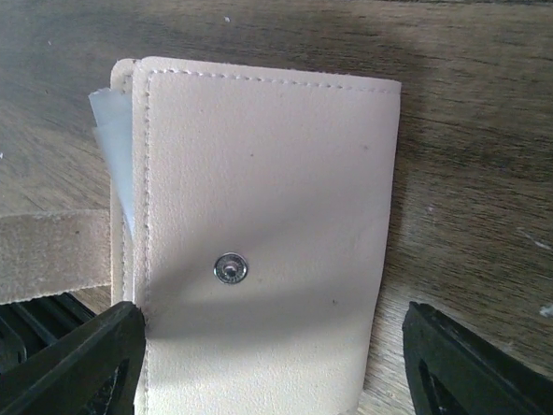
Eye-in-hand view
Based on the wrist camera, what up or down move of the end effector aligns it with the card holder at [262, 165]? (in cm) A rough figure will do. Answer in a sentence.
In the wrist view, the vertical jog that puts the tool tip in line with the card holder at [262, 165] is 4 centimetres up.
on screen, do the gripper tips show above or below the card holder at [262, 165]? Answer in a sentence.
The gripper tips appear below the card holder at [262, 165] in the 2D image.
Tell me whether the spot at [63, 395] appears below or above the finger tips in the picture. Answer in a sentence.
The spot at [63, 395] appears below the finger tips in the picture.
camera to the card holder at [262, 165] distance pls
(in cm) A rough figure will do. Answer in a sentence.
The range from the camera to the card holder at [262, 165] is 9 centimetres.
